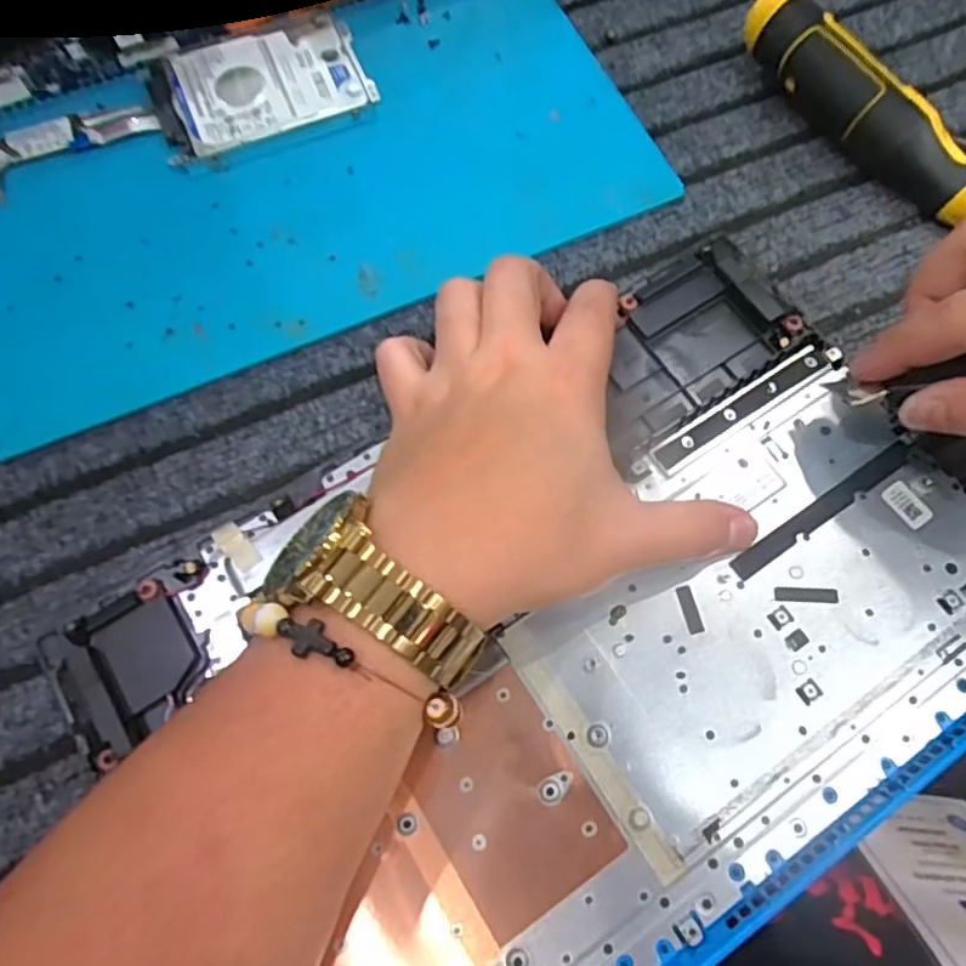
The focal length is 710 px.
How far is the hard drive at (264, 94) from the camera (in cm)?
37.8
